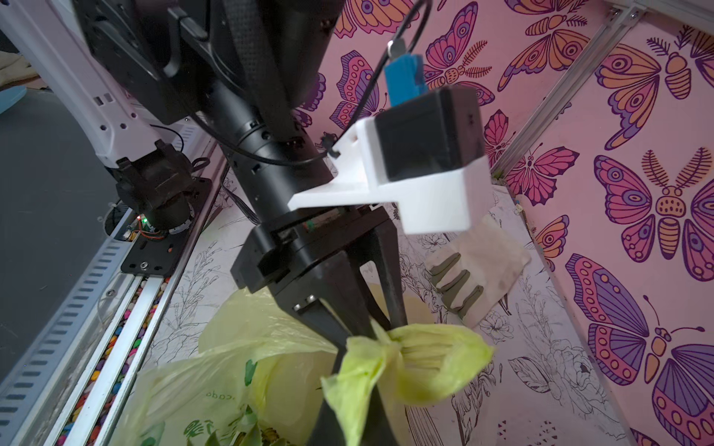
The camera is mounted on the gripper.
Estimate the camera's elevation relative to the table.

The camera is 409 mm above the table.

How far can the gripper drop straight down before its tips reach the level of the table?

The tool tip's height over the table is 305 mm.

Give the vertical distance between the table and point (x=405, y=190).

Measured up from the table, point (x=405, y=190) is at 347 mm.

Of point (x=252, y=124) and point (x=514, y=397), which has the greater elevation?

The one that's higher is point (x=252, y=124).

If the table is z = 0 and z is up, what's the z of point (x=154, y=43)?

Relative to the table, the height of point (x=154, y=43) is 334 mm.

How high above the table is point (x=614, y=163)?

Point (x=614, y=163) is 189 mm above the table.

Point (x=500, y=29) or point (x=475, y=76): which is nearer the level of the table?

Of point (x=500, y=29) and point (x=475, y=76), point (x=475, y=76) is lower.

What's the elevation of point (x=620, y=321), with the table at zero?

Measured up from the table, point (x=620, y=321) is at 52 mm.

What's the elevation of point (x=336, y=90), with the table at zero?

Relative to the table, the height of point (x=336, y=90) is 115 mm.

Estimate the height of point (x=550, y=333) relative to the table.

Measured up from the table, point (x=550, y=333) is at 0 mm.

